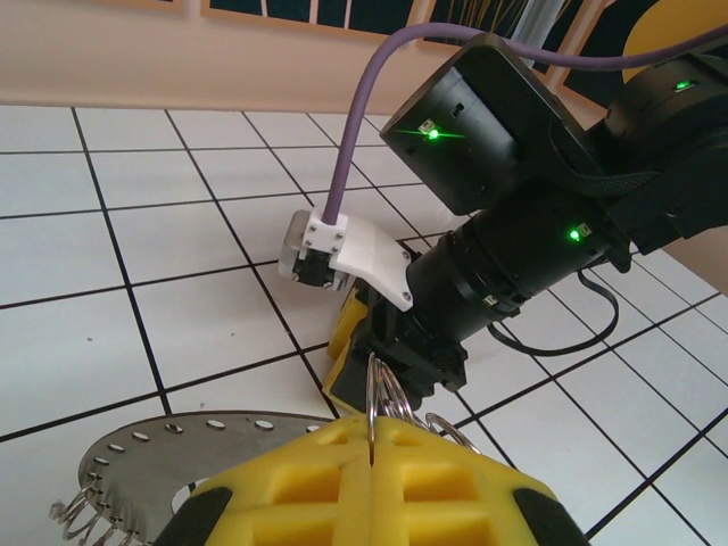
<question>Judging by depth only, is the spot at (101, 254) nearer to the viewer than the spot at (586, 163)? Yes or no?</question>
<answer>No</answer>
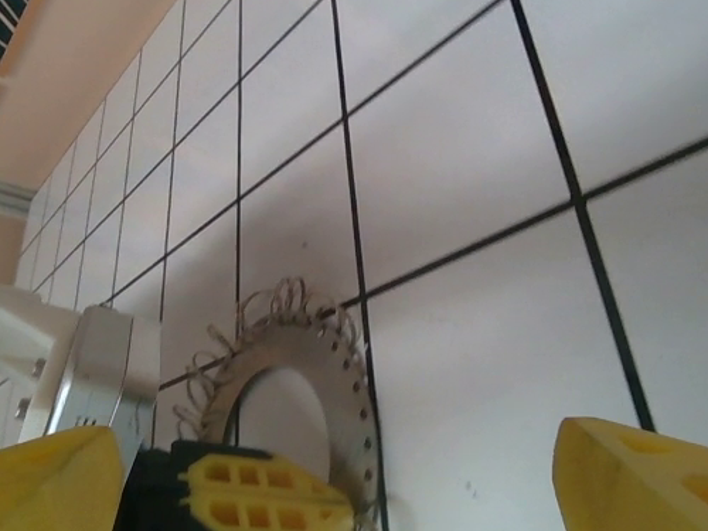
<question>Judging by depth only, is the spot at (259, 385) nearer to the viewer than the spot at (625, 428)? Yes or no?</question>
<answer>No</answer>
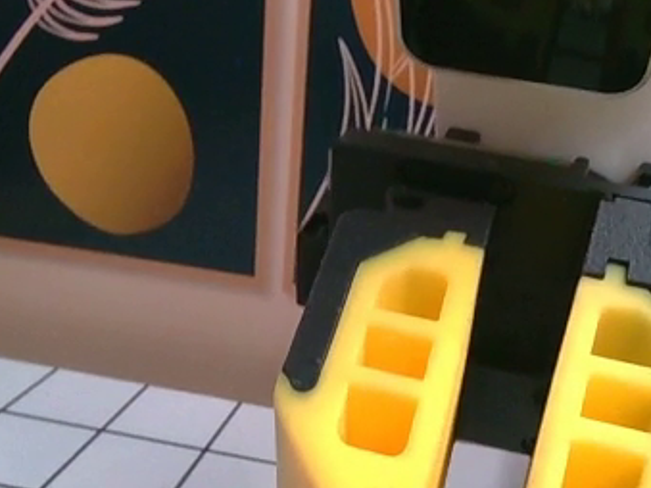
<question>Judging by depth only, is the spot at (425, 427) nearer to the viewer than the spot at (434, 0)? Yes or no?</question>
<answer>Yes</answer>
